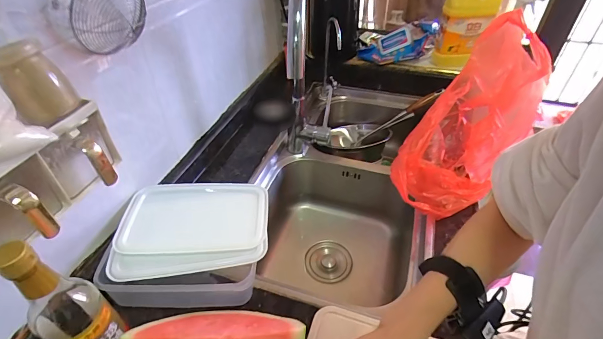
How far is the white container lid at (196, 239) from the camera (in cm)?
53.9
